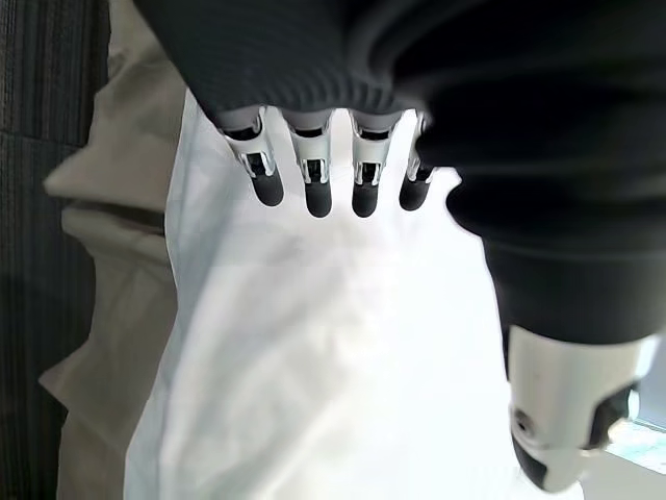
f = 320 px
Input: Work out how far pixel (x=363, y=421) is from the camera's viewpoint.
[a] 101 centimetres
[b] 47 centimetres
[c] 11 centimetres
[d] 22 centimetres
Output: d
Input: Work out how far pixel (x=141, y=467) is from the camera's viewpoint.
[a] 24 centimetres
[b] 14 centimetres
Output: a
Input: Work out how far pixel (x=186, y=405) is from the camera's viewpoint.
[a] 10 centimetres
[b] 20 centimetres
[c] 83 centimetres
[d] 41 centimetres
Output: b
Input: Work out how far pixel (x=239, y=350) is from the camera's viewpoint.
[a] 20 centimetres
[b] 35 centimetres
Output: a
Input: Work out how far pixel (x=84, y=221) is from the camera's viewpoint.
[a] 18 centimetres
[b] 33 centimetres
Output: b
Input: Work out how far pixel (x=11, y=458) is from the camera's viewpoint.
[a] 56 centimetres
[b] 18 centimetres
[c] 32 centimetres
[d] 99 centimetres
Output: a
